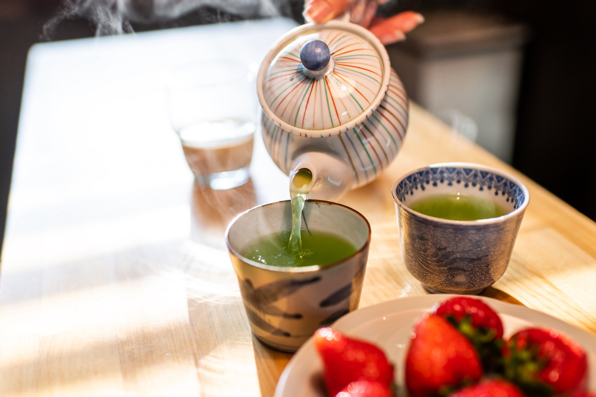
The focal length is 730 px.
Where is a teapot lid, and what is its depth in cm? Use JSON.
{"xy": [323, 79], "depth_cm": 47.6}
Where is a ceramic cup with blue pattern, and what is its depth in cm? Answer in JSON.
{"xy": [298, 287], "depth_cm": 38.9}
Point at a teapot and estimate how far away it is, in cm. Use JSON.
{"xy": [332, 106], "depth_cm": 47.4}
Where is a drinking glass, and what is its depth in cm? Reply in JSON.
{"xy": [214, 119], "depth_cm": 62.0}
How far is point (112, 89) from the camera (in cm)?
82.9
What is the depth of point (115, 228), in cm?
56.1
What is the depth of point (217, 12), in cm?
71.8
